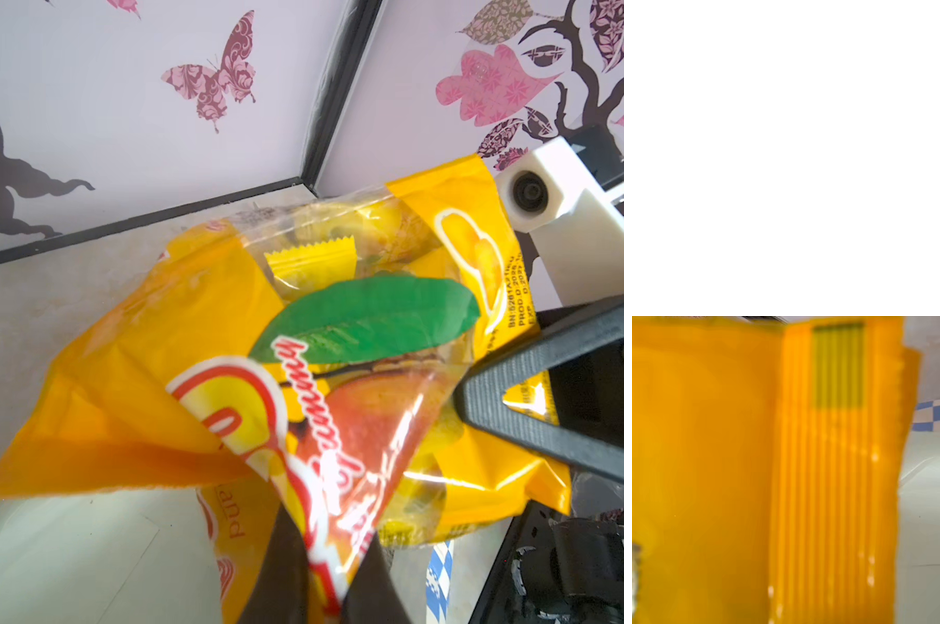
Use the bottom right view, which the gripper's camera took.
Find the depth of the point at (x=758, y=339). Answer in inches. The depth is 2.0 inches.
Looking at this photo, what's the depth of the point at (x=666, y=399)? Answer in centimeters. Its depth is about 4.9 centimeters.
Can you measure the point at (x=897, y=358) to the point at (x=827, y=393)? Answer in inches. Roughly 0.5 inches in a straight line.
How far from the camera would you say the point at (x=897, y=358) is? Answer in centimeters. About 5.0 centimeters from the camera.
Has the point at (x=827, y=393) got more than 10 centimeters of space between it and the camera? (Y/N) N.
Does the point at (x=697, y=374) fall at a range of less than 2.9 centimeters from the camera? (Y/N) N.
